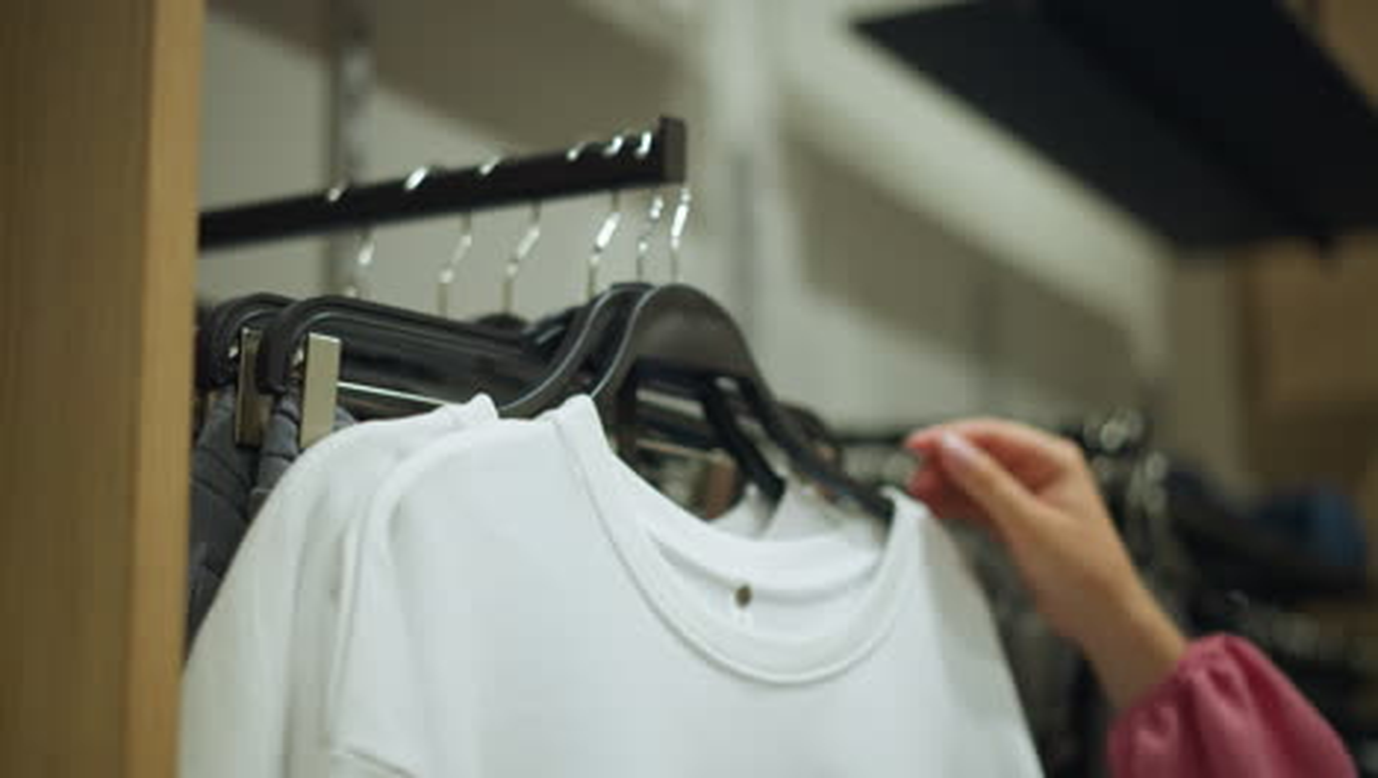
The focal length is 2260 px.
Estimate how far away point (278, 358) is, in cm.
109.7
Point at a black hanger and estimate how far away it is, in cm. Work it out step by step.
Position in the image: (708, 366)
Edges: (628, 322), (893, 508)
Apparent span = √((893 - 628)² + (508 - 322)²) = 324 px
Physical span ≈ 18.1 cm
Distance from the camera = focal length × physical span / apparent span = 2260 × 18.1 / 324 = 126.3 cm
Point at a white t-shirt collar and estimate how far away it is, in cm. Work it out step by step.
Position in the image: (743, 561)
Edges: (543, 416), (887, 632)
Apparent span = √((887 - 543)² + (632 - 416)²) = 406 px
Physical span ≈ 22.2 cm
Distance from the camera = focal length × physical span / apparent span = 2260 × 22.2 / 406 = 123.6 cm
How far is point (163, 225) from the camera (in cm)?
102.7
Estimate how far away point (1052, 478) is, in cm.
141.8
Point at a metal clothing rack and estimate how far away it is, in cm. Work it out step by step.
Position in the image: (460, 190)
Edges: (201, 231), (684, 148)
Apparent span = √((684 - 201)² + (231 - 148)²) = 490 px
Physical span ≈ 27.6 cm
Distance from the camera = focal length × physical span / apparent span = 2260 × 27.6 / 490 = 127.3 cm
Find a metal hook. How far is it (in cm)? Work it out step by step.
Position in the image: (460, 246)
Edges: (437, 310), (499, 154)
Apparent span = √((499 - 437)² + (310 - 154)²) = 168 px
Physical span ≈ 10.0 cm
Distance from the camera = focal length × physical span / apparent span = 2260 × 10.0 / 168 = 134.5 cm
